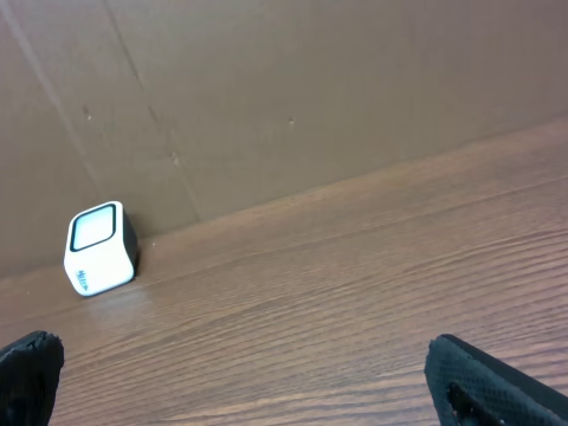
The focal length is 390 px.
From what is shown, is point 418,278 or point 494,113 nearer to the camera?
point 418,278

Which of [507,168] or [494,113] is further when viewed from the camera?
[494,113]

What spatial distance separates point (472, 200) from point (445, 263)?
0.401 ft

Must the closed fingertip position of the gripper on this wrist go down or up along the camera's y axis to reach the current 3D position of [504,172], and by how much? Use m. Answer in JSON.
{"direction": "up", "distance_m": 0.086}

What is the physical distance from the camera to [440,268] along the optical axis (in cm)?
38.5

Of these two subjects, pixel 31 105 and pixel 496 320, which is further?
pixel 31 105

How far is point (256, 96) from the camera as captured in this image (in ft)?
1.87

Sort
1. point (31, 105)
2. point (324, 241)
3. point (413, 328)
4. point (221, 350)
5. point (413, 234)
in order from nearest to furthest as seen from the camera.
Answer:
point (413, 328) < point (221, 350) < point (413, 234) < point (324, 241) < point (31, 105)

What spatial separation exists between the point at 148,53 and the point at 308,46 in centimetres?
22.9

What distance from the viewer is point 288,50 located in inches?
21.41

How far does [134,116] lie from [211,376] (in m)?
0.41

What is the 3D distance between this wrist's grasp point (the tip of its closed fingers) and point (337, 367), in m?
0.24

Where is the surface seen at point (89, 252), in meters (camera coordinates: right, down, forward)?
(-0.270, 0.055, 0.507)

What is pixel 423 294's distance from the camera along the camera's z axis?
36.0cm

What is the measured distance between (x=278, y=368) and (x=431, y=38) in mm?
480

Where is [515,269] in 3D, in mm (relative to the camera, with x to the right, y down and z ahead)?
(202, 50, 358)

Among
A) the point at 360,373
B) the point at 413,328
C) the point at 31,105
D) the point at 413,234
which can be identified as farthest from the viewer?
the point at 31,105

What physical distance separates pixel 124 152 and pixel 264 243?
0.28m

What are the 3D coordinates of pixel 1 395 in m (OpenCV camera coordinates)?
(-0.054, 0.035, 0.068)

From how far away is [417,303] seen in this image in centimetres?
35.2

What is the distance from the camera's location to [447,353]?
9.0 centimetres

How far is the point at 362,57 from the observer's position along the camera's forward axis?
55.3 centimetres

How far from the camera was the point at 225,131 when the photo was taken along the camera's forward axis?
1.938 feet

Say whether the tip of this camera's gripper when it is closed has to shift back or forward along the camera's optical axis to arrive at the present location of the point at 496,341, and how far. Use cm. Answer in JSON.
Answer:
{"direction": "forward", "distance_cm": 20.4}

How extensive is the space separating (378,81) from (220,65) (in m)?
0.23

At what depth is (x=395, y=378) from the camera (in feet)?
0.96

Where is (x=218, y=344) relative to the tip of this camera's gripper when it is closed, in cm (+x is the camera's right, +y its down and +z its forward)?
(-5.5, 9.5, 27.7)
